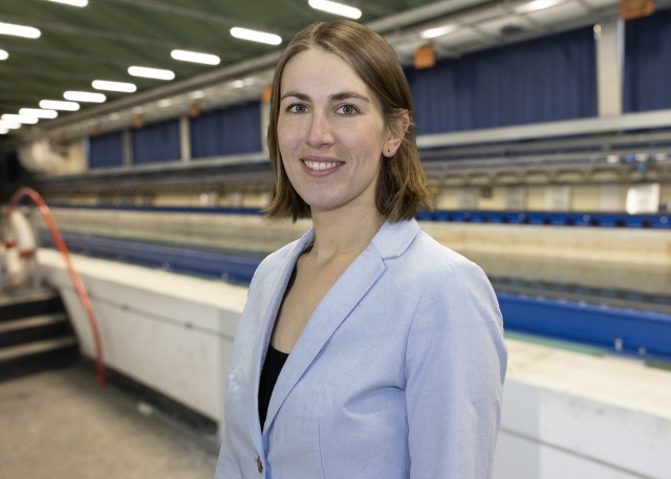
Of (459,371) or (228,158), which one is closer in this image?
(459,371)

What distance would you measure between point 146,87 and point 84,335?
14.7 feet

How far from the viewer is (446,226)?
4938 mm

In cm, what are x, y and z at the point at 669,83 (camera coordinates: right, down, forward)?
(272, -127, 419)

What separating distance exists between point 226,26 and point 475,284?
4746 millimetres

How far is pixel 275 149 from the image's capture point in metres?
1.14

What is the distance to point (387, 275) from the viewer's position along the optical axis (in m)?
0.87

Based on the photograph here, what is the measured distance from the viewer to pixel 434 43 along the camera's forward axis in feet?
16.3

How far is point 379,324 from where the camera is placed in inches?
32.6

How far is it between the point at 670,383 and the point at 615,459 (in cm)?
38

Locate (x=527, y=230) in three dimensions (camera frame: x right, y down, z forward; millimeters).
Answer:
(1642, -81, 4398)

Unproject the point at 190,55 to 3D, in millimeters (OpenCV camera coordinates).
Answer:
(-1659, -2108, 5887)

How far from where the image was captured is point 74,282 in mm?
4457

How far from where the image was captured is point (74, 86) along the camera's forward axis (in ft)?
25.0

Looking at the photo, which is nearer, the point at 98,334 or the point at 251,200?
the point at 98,334

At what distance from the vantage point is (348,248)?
1.02m

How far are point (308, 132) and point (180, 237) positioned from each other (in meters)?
6.69

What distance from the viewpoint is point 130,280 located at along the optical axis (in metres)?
3.96

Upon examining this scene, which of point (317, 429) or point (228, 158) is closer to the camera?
point (317, 429)

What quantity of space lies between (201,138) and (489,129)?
5824 mm

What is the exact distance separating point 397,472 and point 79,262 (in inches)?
202

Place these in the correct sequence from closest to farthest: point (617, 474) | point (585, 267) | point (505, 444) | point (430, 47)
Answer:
point (617, 474), point (505, 444), point (585, 267), point (430, 47)

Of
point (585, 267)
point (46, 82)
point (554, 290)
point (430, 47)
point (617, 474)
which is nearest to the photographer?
point (617, 474)
